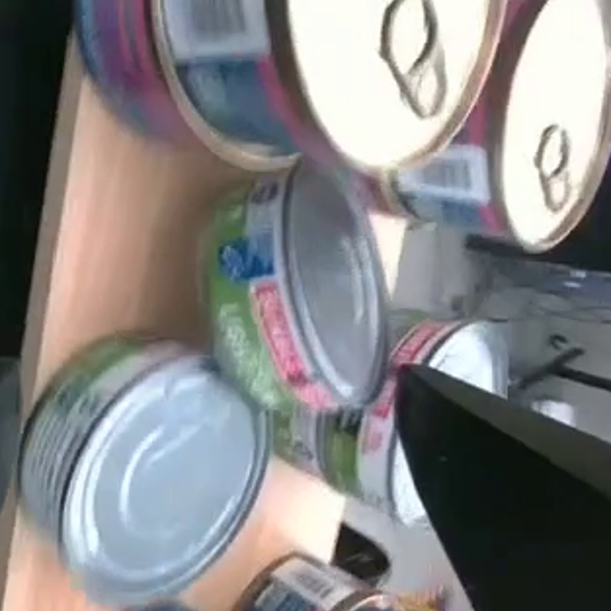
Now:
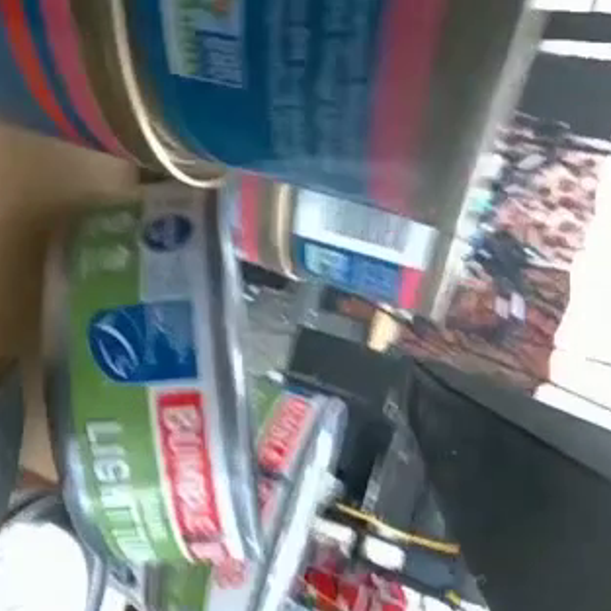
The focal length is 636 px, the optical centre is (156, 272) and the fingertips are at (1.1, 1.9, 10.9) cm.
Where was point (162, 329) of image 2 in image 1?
[256, 248]
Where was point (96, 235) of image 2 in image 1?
[226, 202]
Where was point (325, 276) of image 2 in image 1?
[433, 219]
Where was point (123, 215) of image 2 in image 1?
[243, 188]
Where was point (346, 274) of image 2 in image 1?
[445, 214]
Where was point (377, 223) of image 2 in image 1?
[448, 173]
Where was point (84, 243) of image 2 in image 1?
[219, 207]
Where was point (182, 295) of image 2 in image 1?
[267, 228]
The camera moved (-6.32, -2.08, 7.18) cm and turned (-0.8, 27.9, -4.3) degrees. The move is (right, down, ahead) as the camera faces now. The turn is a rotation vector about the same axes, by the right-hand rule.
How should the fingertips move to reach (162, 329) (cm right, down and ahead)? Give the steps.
In image 1: (256, 248)
Lens distortion: small
With the camera's turn undone = (256, 248) rotated by (0.8, -27.9, 4.3) degrees = (-60, 233)
Disparity in x = -60 - 162 = -222 px
Pixels from centre = -60 - 156 = -216 px
Depth = (focal length * move right - pixels from centre * move ahead) / disparity = (636 * (-6.32) - (-216) * 7.18) / (-222) = (-4019.52 - (-1550.88)) / (-222) = -2468.64 / (-222) = 11.1 cm
Right of the camera = (x - centre x) * depth / focal length = (162 - 156) * 11.1 / 636 = 0.1 cm
Down from the camera = (y - centre y) * depth / focal length = (329 - 272) * 11.1 / 636 = 1.0 cm
From the fingertips = (right, down, depth) - fingertips = (0.1, 1.0, 11.1) - (1.1, 1.9, 10.9) = (-1.0, -0.9, 0.2) cm
If I closed now, would that point be between the fingertips? yes
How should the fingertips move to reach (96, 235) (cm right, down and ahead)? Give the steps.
In image 1: (226, 202)
Lens distortion: small
With the camera's turn undone = (226, 202) rotated by (0.8, -27.9, 4.3) degrees = (-90, 181)
Disparity in x = -90 - 96 = -186 px
Pixels from centre = -90 - 156 = -246 px
Depth = (focal length * move right - pixels from centre * move ahead) / disparity = (636 * (-6.32) - (-246) * 7.18) / (-186) = (-4019.52 - (-1766.28)) / (-186) = -2253.24 / (-186) = 12.1 cm
Right of the camera = (x - centre x) * depth / focal length = (96 - 156) * 12.1 / 636 = -1.1 cm
Down from the camera = (y - centre y) * depth / focal length = (235 - 272) * 12.1 / 636 = -0.7 cm
From the fingertips = (right, down, depth) - fingertips = (-1.1, -0.7, 12.1) - (1.1, 1.9, 10.9) = (-2.2, -2.6, 1.2) cm
If I closed now, would that point be between the fingertips? no
